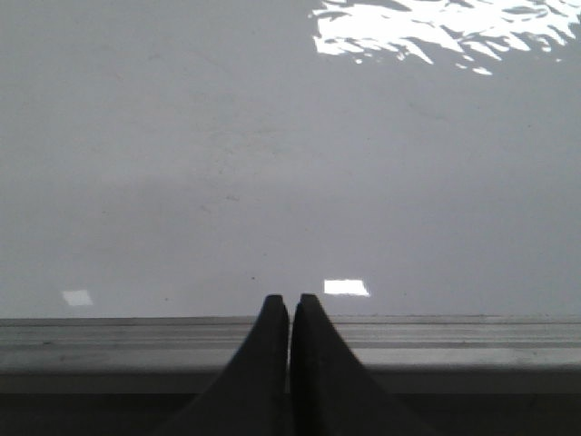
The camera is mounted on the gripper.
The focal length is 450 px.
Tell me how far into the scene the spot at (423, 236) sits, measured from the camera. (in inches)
7.2 inches
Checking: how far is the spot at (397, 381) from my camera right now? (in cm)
16.9 centimetres
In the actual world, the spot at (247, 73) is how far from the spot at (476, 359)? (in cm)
14.6 centimetres
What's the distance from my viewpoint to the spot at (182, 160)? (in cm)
19.0 centimetres
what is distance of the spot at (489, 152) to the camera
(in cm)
18.9 centimetres
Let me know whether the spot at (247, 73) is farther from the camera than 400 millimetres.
No
